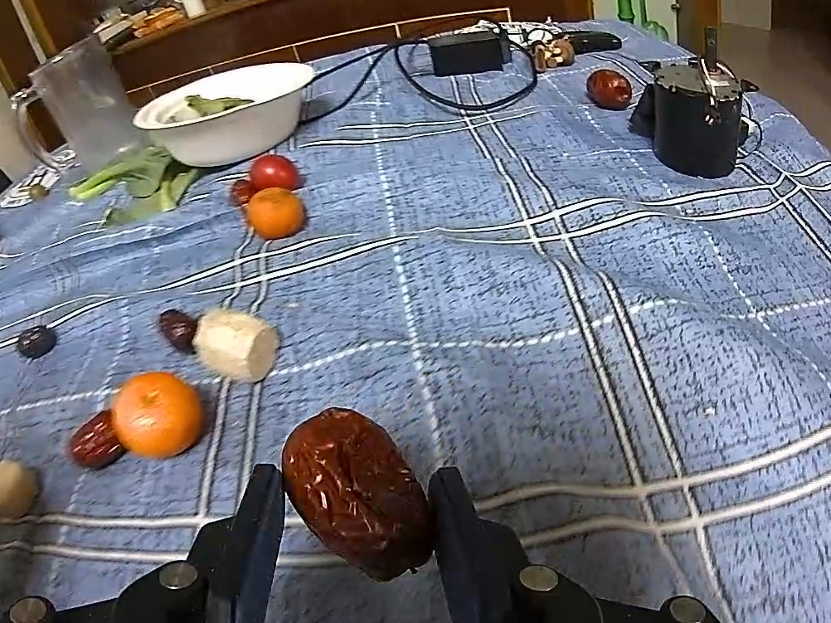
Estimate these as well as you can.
What would you say the width of the wrinkled red date at (352, 487) is?
1: 1.3 centimeters 2: 2.7 centimeters
2: 2.7 centimeters
Tell me which of the orange at (158, 409) and the wrinkled red date at (352, 487) is more distant from the lens.
1: the wrinkled red date 2: the orange
2: the orange
The tomato at (269, 172) is how far from the white bowl at (245, 132)?
1: 14.7 centimeters 2: 6.7 centimeters 3: 9.9 centimeters 4: 21.7 centimeters
2: 6.7 centimeters
Give me the depth of the white bowl.
1: 35.2 centimeters 2: 24.6 centimeters 3: 50.3 centimeters
1: 35.2 centimeters
